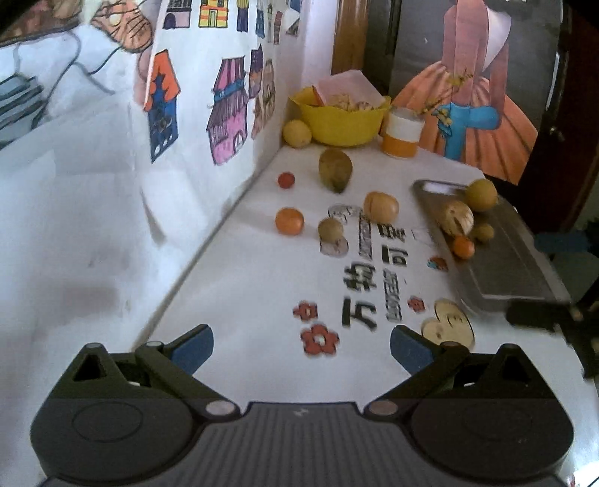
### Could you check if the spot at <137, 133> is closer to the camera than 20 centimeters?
Yes

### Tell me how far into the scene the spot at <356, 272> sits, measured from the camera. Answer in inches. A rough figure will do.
11 inches, roughly.

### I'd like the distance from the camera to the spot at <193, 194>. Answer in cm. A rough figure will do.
Estimated at 22 centimeters.

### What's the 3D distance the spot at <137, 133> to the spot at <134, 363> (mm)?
Close to 143 millimeters.

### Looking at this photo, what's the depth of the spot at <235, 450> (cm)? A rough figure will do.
The camera is 4 centimeters from the spot at <235, 450>.

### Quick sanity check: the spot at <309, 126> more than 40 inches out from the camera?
No

